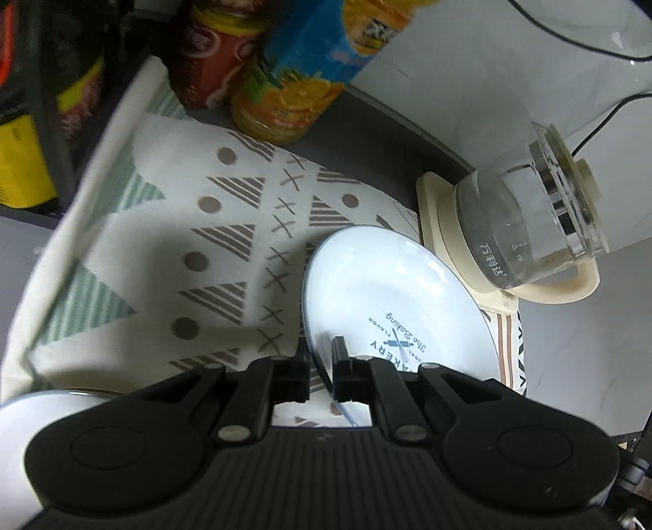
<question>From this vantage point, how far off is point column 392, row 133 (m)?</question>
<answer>about 0.319 metres</answer>
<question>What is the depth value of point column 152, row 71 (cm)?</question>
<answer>about 13.7 centimetres</answer>
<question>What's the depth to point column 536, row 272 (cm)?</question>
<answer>about 27.0 centimetres</answer>
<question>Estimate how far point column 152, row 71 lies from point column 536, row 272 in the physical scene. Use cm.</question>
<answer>about 38.6 centimetres</answer>
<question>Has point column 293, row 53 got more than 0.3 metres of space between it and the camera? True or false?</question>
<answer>false</answer>
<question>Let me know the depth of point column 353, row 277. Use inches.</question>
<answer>about 8.0 inches</answer>
